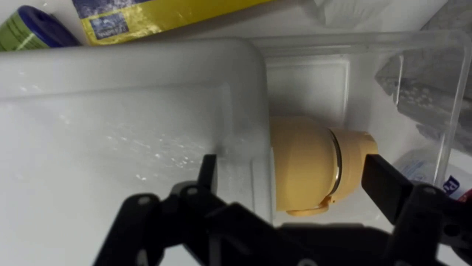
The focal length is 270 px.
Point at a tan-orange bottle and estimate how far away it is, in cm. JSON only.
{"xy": [306, 162], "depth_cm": 23.5}
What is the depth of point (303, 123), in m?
0.250
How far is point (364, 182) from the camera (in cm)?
15.8
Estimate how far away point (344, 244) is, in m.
0.087
